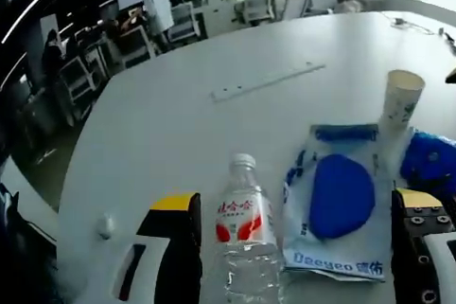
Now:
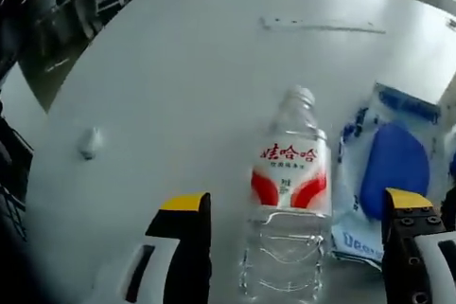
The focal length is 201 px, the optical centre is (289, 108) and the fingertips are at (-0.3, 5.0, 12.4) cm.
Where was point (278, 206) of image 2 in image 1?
[231, 241]
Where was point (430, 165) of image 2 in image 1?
[374, 180]
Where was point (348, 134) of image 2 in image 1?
[291, 176]
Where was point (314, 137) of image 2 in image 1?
[252, 192]
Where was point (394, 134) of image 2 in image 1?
[333, 163]
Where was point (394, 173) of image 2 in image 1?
[339, 197]
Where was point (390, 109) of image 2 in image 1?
[327, 143]
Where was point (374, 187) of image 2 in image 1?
[320, 213]
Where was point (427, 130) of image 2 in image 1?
[366, 149]
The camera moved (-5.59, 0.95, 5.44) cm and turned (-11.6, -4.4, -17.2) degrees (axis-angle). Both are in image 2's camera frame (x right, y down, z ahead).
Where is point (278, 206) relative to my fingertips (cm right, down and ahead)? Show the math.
Match in image 1: (231, 241)
Lens distortion: too large to triangulate
Depth ≈ 9.9 cm
Right of the camera ≈ -0.6 cm
Down from the camera ≈ 5.2 cm
Offset = (right, down, depth) − fingertips = (-0.6, 5.2, 9.9) − (-0.3, 5.0, 12.4) = (-0.3, 0.2, -2.5) cm
Between the fingers? maybe
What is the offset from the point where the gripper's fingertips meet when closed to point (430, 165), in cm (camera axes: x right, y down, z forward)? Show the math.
Match in image 1: (374, 180)
Lens distortion: too large to triangulate
Depth ≈ 17.7 cm
Right of the camera ≈ 15.7 cm
Down from the camera ≈ 6.3 cm
Offset = (right, down, depth) − fingertips = (15.7, 6.3, 17.7) − (-0.3, 5.0, 12.4) = (16.0, 1.3, 5.3) cm
Between the fingers? no
